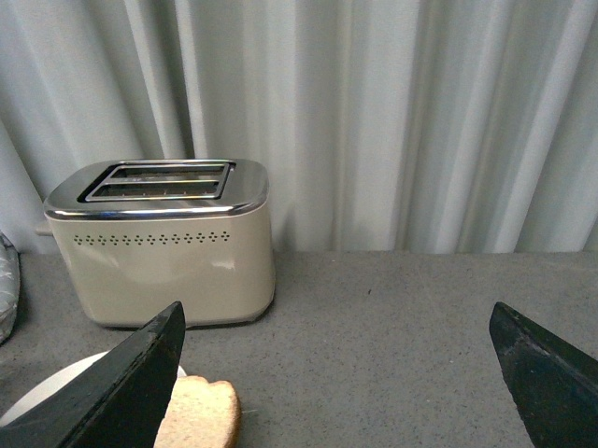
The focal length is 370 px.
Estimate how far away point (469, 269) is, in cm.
60.3
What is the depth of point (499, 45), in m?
0.478
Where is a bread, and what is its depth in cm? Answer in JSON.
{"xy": [201, 412], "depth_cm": 31.2}
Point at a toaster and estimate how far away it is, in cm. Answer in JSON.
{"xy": [164, 243], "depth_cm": 40.9}
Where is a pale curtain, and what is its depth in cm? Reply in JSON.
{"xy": [392, 122], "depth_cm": 53.1}
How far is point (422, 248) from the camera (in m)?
0.674
